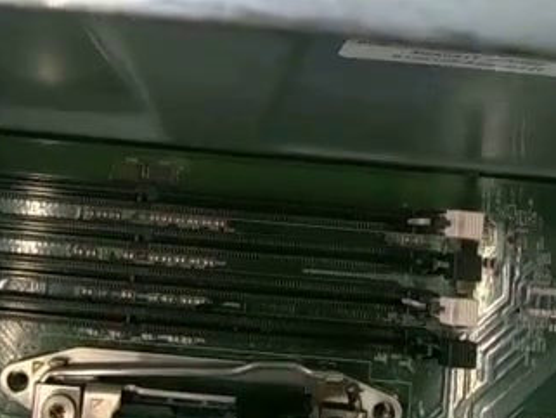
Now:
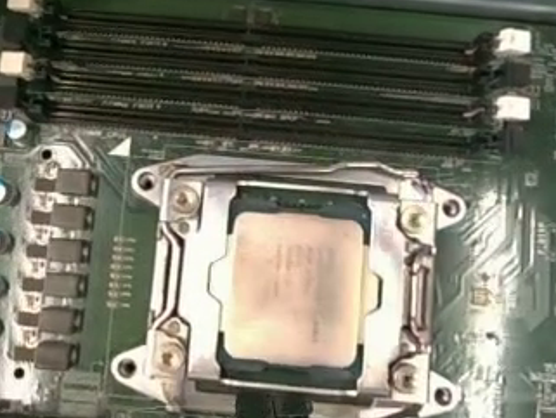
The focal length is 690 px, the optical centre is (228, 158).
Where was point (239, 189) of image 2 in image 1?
[126, 399]
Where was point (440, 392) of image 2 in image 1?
out of view
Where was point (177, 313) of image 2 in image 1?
out of view
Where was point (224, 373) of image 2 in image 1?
out of view
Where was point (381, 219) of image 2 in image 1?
out of view
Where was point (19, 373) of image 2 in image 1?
out of view
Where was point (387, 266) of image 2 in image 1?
out of view
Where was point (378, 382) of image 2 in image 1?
out of view
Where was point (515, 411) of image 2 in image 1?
out of view
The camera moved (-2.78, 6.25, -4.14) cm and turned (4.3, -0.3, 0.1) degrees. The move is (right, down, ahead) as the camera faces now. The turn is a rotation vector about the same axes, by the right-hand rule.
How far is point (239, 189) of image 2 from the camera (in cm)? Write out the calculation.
In image 1: (126, 399)
Lens distortion: small
Corrected for the turn = (126, 399) rotated by (-4.3, 0.3, -0.1) degrees = (127, 459)
Shift in y = 459 - 189 = 270 px
Pixels from centre = 459 - 158 = 301 px
Depth = (focal length * move down - pixels from centre * move ahead) / shift = (690 * 6.25 - 301 * (-4.14)) / 270 = (4312.5 - (-1246.14)) / 270 = 5558.64 / 270 = 20.6 cm
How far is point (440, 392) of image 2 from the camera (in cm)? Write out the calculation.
In image 1: out of view, so can't triangulate
Depth: about 20.4 cm
